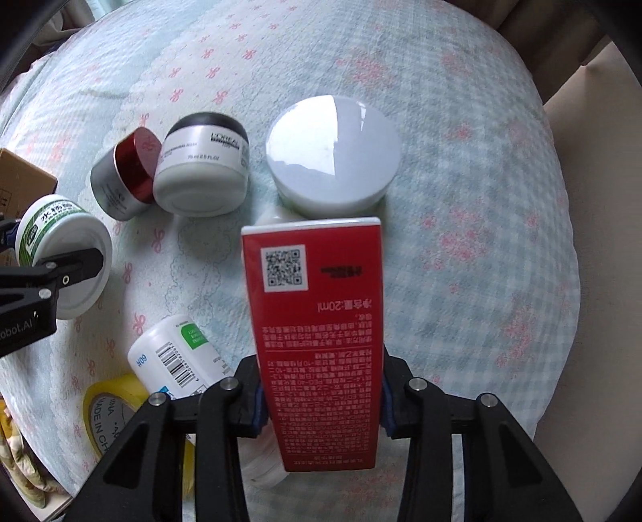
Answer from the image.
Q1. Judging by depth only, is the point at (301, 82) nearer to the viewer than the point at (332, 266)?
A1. No

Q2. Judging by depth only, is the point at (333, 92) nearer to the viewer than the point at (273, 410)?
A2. No

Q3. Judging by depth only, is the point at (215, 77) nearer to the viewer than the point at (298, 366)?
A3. No

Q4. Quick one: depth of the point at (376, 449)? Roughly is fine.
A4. I'd estimate 8 centimetres.

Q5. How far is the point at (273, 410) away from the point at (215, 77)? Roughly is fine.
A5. I'd say 24 centimetres.

